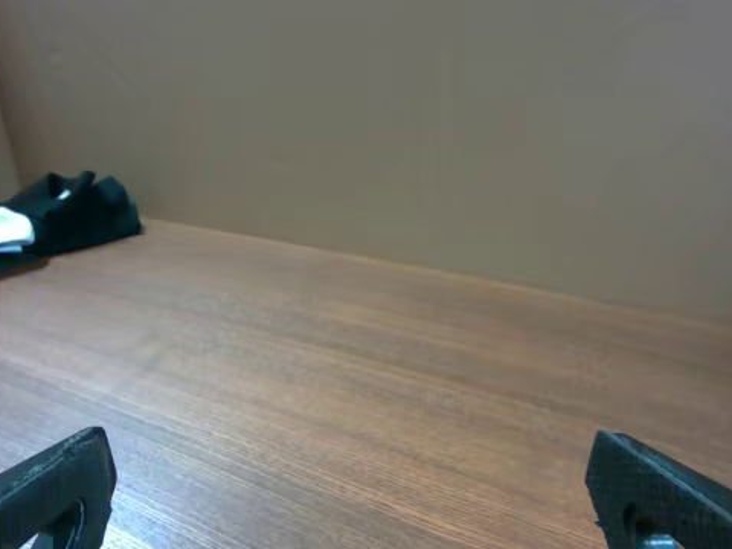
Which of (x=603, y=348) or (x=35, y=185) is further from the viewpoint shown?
(x=35, y=185)

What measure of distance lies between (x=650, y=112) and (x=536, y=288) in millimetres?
225

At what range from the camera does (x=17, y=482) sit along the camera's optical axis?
0.069 metres

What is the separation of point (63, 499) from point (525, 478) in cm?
31.8

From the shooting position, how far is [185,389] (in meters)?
0.415

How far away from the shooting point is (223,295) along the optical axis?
579 millimetres

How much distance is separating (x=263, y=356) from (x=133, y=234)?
16.53 inches

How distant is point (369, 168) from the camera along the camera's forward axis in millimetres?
641

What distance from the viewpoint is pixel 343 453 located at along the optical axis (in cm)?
35.3

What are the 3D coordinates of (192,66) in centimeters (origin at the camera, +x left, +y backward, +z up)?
(24.4, -69.1, 29.3)

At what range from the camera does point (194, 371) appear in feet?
1.447

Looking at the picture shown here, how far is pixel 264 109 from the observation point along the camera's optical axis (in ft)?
2.198

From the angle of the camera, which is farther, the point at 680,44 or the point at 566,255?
the point at 566,255

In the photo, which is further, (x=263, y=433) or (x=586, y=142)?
(x=586, y=142)

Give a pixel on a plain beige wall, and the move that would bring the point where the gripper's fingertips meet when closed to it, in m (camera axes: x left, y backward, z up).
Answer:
[490,122], offset (-0.141, -0.464, 0.206)

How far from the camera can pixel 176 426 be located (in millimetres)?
375

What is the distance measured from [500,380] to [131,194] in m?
0.696

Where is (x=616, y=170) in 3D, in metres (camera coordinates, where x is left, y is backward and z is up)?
(-0.267, -0.524, 0.111)
